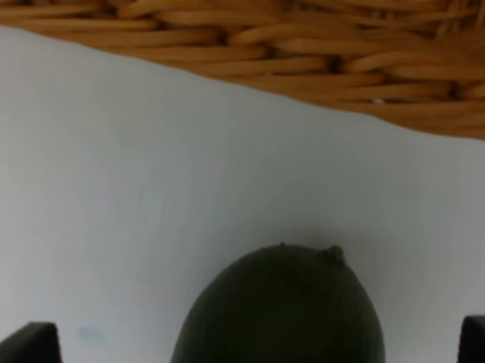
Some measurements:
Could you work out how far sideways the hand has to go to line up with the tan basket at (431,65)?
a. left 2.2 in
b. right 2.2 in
b.

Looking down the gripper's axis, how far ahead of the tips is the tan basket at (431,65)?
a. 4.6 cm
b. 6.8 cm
b.

